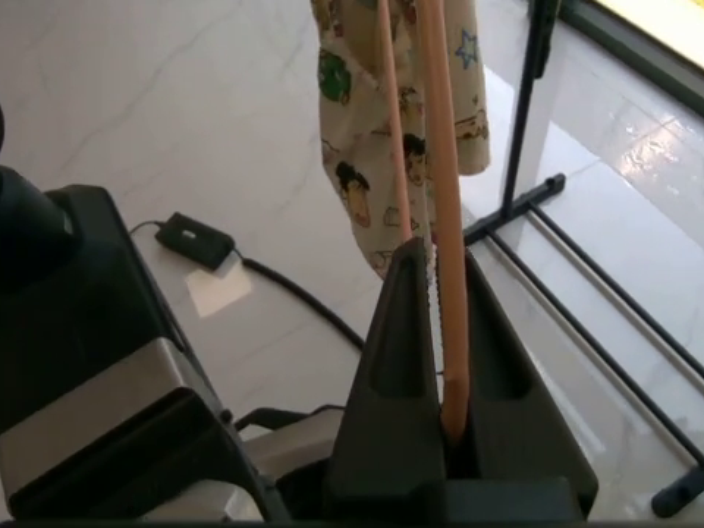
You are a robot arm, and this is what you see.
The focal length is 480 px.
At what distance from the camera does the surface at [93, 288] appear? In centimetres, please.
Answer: Close to 40.3 centimetres.
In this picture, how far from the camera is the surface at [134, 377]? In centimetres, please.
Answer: Estimated at 36.4 centimetres.
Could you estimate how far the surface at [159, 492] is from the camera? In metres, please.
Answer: That's 0.335 metres.
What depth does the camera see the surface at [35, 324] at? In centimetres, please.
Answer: About 39.1 centimetres.
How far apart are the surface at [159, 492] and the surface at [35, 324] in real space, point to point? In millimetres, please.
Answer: I'd say 169 millimetres.
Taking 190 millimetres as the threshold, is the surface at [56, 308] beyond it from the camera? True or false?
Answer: True.
